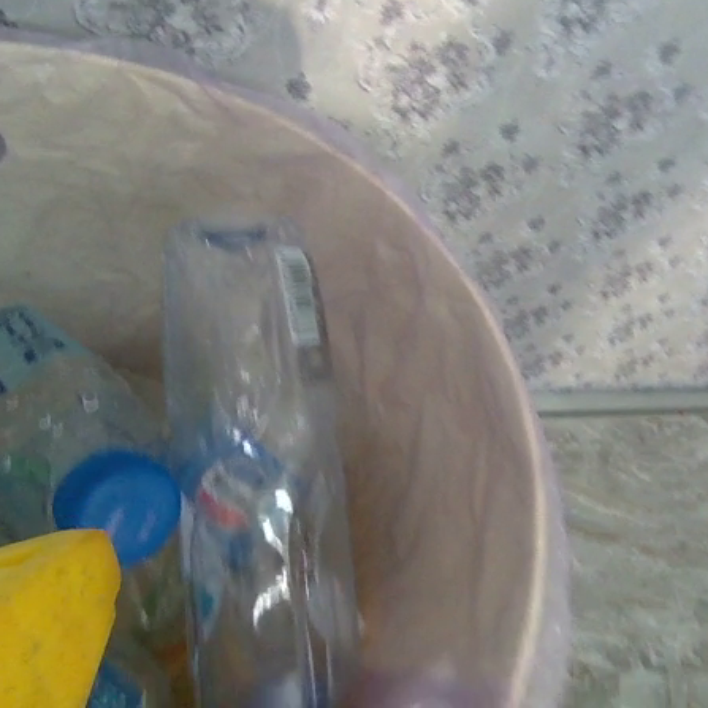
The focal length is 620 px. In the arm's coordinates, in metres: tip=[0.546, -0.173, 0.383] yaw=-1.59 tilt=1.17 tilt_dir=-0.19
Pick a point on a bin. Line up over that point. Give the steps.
Bin: pixel (54, 160)
Spot straight below the gripper: below the picture
Error right in the picture ≈ -0.113 m
Error up in the picture ≈ 0.166 m
Picture right, in the arm's axes = (cos(yaw), sin(yaw)) = (cos(-1.59), sin(-1.59)) = (-0.019, -1.000)
Picture up, in the arm's axes = (-sin(yaw), cos(yaw)) = (1.000, -0.019)
Move = error right × picture right + error up × picture up = -0.113 × (-0.019, -1.000) + 0.166 × (1.000, -0.019) = (0.168, 0.110) m
Target = tip + move = (0.546, -0.173) + (0.168, 0.110) = (0.714, -0.063) m
Distance to move = √(0.168² + 0.110²) = 0.201 m
Lined up before the move (within 0.02 m)? 0.201 ≥ 0.02, so no
